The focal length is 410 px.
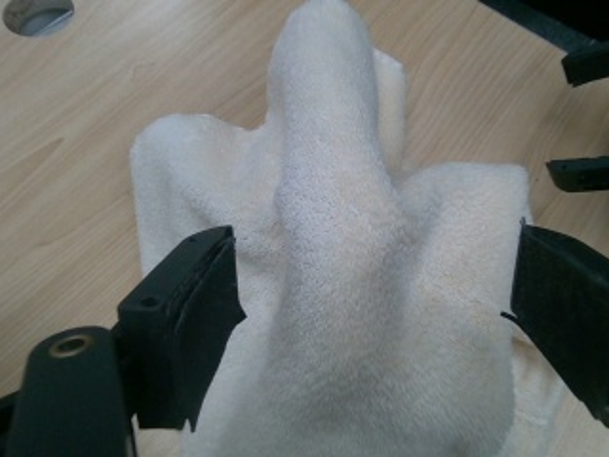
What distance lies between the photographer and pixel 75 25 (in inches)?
12.55

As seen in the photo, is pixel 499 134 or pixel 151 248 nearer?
pixel 151 248

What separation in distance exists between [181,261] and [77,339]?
23mm

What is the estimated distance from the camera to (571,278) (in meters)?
0.08

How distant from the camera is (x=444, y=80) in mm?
309

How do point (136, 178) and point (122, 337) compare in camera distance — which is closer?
point (122, 337)

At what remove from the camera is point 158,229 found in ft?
0.77

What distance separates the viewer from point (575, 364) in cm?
7.5

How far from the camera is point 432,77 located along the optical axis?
12.20 inches

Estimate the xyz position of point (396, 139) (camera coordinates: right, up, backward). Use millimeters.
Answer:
(61, 58, -268)

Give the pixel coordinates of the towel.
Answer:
[339, 258]

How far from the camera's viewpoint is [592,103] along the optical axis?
0.996 ft

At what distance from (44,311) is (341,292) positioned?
0.611 ft

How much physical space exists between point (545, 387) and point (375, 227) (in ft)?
0.54

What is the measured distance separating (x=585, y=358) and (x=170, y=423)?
76 mm

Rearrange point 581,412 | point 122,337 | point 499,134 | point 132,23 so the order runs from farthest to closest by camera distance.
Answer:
1. point 132,23
2. point 499,134
3. point 581,412
4. point 122,337

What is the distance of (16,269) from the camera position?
0.25 meters

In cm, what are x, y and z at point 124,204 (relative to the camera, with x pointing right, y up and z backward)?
(-11.2, 1.5, -26.7)
